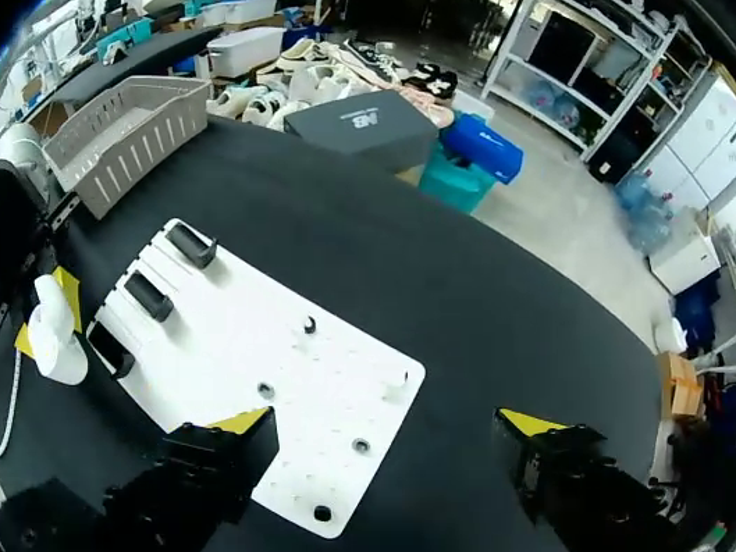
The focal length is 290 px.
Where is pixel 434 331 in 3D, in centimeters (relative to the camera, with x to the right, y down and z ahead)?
(5.9, 4.9, 25.0)

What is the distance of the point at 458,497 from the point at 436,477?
0.028 meters

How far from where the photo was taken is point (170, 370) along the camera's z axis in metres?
0.191

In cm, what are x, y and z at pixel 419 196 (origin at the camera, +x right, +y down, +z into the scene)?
(5.9, -9.4, 33.3)

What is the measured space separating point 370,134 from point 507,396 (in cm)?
57.5

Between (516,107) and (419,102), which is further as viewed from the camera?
(516,107)

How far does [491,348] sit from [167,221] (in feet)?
1.201

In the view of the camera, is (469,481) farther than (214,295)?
No

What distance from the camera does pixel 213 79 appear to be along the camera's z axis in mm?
1185

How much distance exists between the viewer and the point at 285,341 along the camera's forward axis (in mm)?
219

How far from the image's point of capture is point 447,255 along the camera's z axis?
0.295 metres

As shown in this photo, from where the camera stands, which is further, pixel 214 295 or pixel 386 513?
pixel 214 295

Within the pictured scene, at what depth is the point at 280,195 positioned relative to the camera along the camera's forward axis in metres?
0.306

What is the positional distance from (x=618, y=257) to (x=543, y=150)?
3.590ft

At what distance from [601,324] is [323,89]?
85.8 cm

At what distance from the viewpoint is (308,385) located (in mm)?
204

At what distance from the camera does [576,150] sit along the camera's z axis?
2.252m

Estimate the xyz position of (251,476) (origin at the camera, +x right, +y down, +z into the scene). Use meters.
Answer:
(-0.038, 0.062, 0.071)

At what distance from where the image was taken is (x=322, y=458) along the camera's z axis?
0.178 metres

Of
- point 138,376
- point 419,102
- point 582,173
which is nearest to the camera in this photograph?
point 138,376

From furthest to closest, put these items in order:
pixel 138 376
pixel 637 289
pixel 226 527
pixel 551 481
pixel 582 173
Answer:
pixel 582 173
pixel 637 289
pixel 138 376
pixel 226 527
pixel 551 481

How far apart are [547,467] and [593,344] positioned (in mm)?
312

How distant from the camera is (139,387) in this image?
0.585 ft
